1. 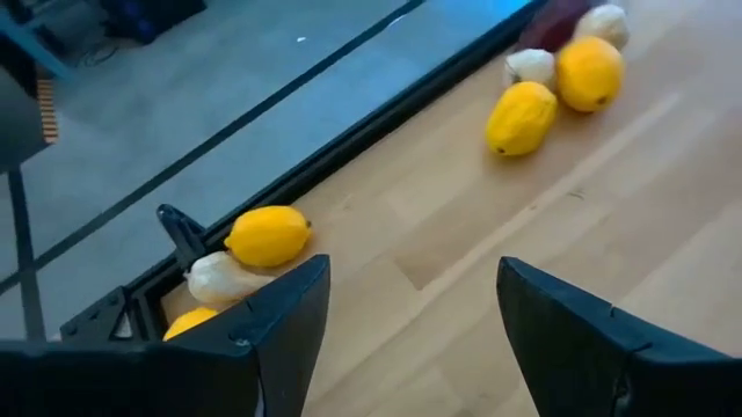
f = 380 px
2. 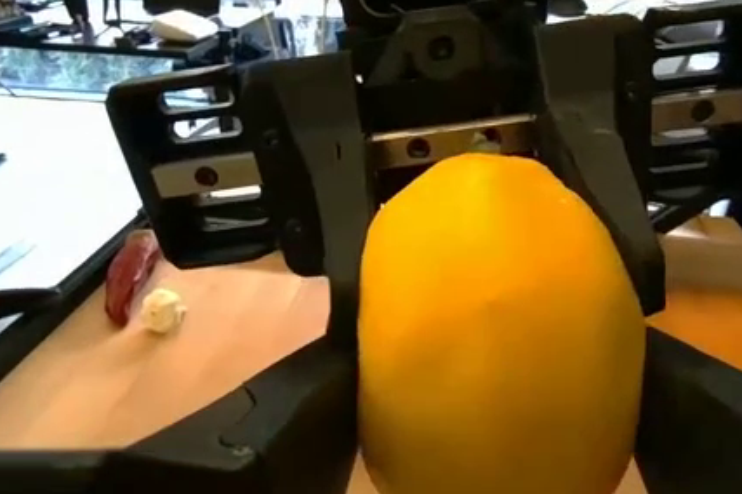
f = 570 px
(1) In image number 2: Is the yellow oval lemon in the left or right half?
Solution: right
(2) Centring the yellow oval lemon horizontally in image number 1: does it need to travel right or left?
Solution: left
